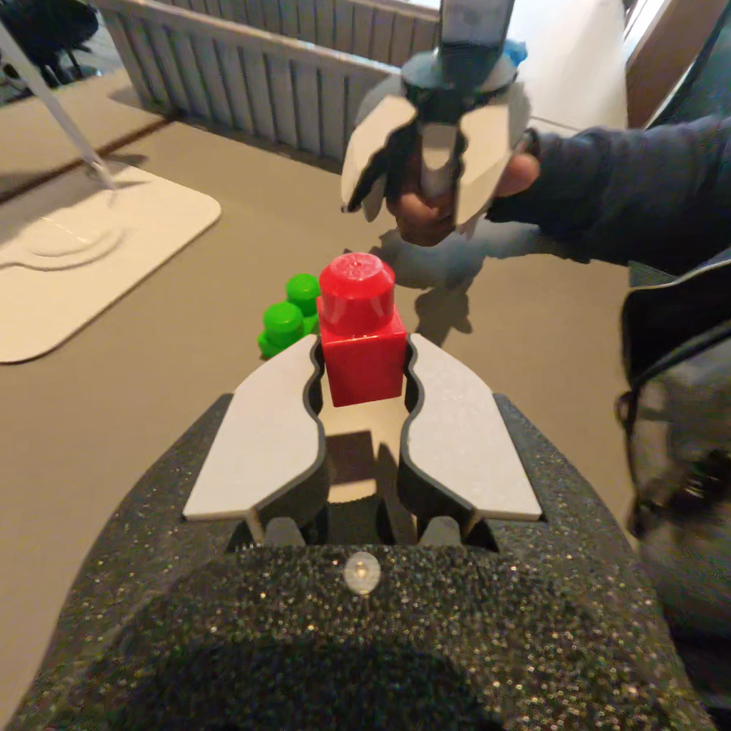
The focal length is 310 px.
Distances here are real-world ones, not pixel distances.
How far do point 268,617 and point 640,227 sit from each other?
417mm

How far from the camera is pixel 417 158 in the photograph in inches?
8.83

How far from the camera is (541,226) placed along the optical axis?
0.336 meters

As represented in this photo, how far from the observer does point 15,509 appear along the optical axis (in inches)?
6.65

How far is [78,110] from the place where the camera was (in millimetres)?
395

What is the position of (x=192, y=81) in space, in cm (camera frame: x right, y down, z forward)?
(-21.6, -35.5, 38.3)

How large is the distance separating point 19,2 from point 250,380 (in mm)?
2411

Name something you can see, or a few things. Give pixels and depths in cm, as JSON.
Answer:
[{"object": "white mat", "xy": [79, 245], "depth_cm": 26.1}, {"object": "red one-stud block", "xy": [361, 336], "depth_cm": 11.1}, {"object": "green two-stud block", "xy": [288, 316], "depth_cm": 20.7}]

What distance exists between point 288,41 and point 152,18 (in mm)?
164

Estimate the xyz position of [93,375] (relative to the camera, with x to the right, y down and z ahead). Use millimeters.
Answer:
(-190, 7, 214)

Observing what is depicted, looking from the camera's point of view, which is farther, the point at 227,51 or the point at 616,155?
the point at 227,51

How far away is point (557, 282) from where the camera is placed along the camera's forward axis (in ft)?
1.023

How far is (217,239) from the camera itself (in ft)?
0.974

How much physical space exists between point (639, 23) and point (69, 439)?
85.42 inches

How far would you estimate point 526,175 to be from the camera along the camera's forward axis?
18.4 cm

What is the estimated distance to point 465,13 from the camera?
0.629 feet

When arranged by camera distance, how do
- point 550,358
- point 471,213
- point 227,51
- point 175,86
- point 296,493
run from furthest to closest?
point 175,86 → point 227,51 → point 550,358 → point 471,213 → point 296,493

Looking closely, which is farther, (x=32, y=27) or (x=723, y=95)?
(x=32, y=27)
